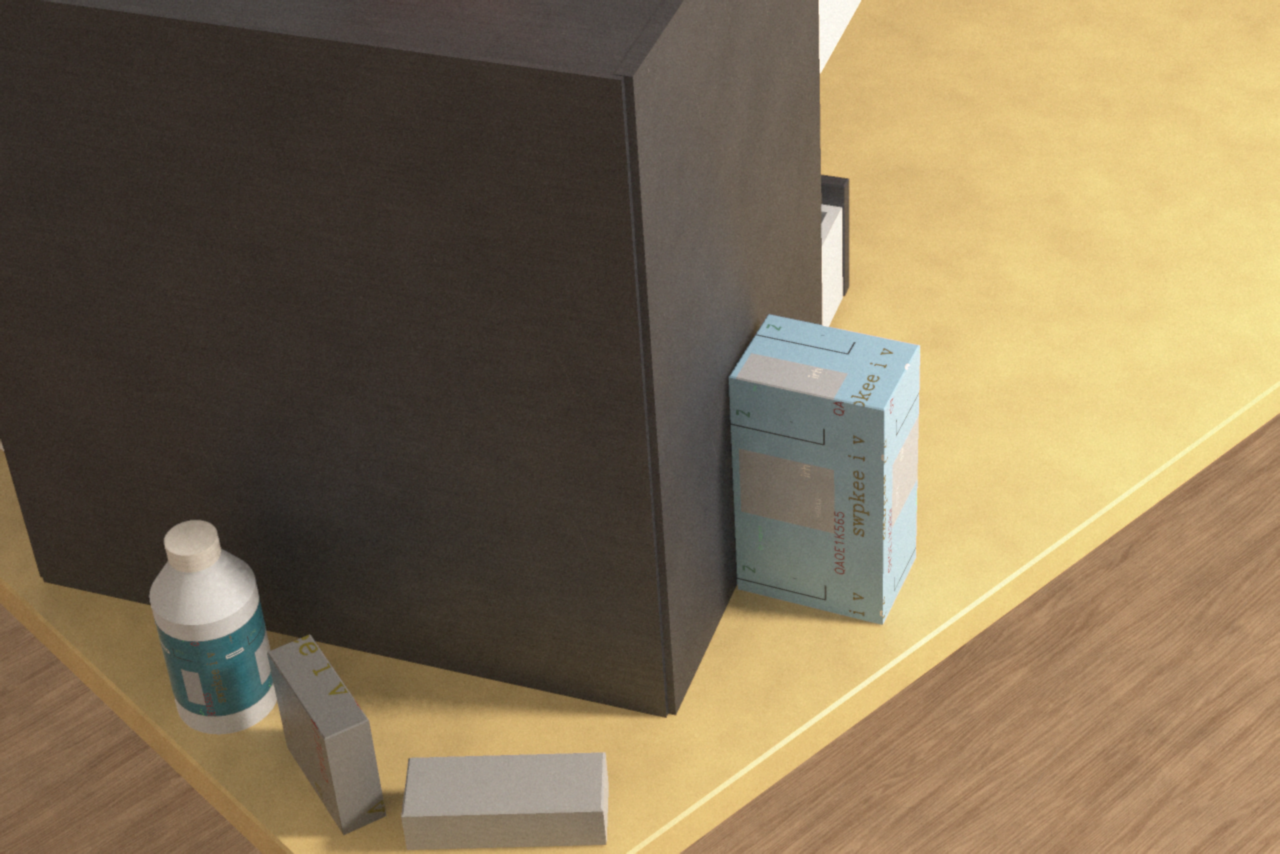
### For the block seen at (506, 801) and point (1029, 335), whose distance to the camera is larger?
point (1029, 335)

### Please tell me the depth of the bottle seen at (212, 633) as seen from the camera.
1.39 m

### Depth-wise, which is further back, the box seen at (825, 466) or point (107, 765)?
point (107, 765)

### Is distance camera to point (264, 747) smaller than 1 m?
no

